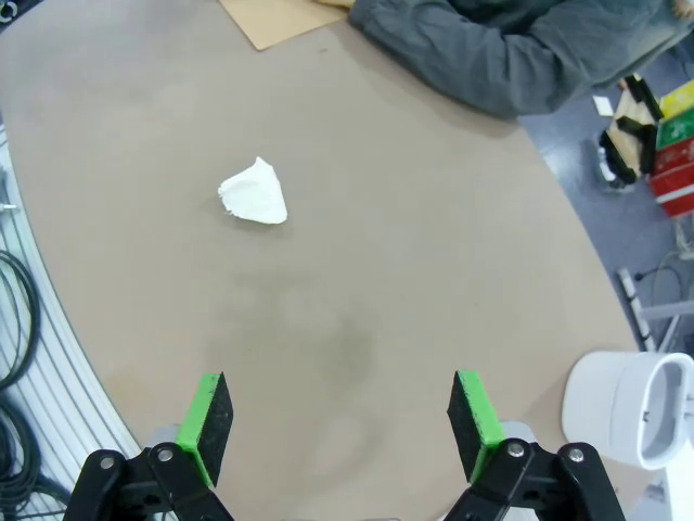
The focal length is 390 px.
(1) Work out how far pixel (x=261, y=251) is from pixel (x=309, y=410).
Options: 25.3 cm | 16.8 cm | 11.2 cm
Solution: 16.8 cm
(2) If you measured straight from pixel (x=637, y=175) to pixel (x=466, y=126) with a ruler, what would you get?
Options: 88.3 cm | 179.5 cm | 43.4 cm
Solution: 179.5 cm
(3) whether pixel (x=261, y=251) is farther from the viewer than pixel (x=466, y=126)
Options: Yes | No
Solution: No
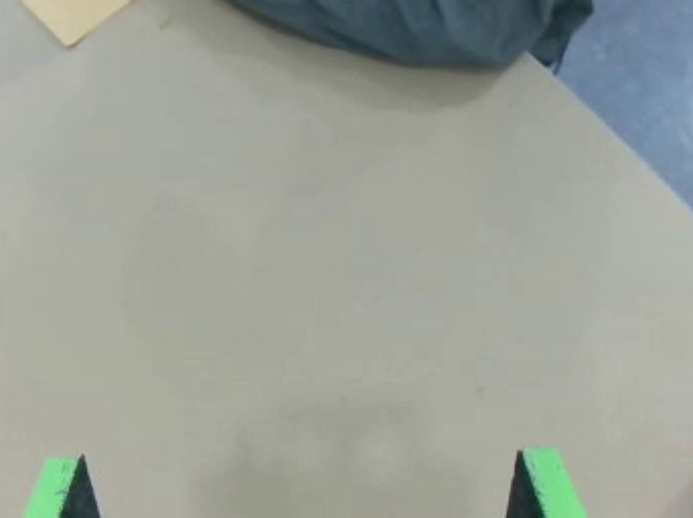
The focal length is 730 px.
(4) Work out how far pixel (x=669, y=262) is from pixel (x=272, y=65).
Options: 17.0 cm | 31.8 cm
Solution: 31.8 cm
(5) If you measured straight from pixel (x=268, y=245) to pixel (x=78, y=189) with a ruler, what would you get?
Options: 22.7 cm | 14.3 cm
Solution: 14.3 cm
